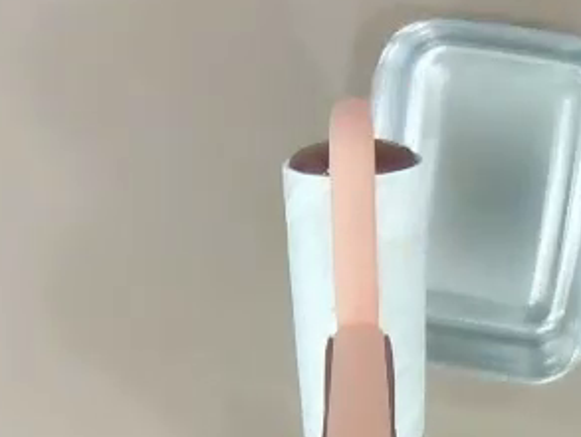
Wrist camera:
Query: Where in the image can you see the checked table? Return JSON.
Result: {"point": null}
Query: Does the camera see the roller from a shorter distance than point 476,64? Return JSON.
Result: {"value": true}
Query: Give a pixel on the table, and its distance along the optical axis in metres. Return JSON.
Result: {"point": [153, 110], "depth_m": 0.467}
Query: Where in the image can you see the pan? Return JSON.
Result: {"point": [510, 197]}
